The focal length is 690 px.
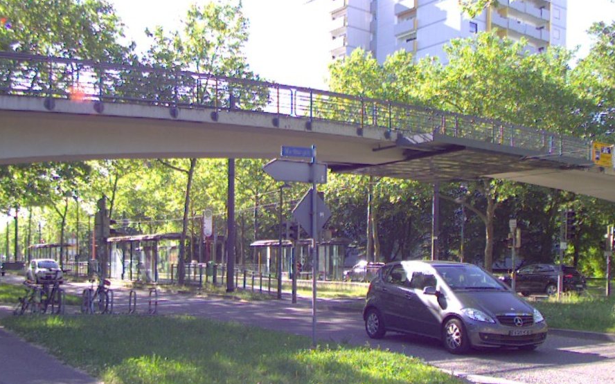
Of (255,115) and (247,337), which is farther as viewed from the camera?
(255,115)

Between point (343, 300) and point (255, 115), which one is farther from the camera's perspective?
point (343, 300)

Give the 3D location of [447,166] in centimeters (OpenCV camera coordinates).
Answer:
(551, -93, 2839)

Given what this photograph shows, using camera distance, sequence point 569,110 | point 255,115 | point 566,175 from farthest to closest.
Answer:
point 569,110 > point 566,175 > point 255,115

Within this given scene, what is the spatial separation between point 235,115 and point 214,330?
801 centimetres

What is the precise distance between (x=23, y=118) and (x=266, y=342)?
31.2 feet

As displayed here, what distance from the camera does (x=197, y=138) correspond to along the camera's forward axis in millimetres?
19881

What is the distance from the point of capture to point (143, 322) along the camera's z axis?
45.8 ft

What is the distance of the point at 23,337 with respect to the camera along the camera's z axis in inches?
454

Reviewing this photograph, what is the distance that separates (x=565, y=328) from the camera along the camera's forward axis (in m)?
15.0

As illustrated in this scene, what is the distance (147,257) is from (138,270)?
4.66 feet

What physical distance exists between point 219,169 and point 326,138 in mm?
31572

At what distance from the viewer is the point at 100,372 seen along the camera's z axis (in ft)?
27.1

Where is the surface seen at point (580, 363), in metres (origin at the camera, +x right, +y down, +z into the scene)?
(4.12, 2.52, 10.67)

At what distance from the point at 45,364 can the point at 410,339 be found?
24.0 feet

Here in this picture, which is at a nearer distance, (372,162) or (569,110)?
(372,162)

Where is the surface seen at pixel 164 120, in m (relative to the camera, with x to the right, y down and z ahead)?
(-3.97, -1.89, 18.96)

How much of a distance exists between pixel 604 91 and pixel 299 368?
42.9 metres

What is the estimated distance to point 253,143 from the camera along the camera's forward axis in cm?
2110

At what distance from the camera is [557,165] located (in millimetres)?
28766

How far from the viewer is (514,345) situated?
12.8 metres

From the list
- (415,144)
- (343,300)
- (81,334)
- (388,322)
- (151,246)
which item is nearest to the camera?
(81,334)

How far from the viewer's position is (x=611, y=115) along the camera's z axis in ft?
154
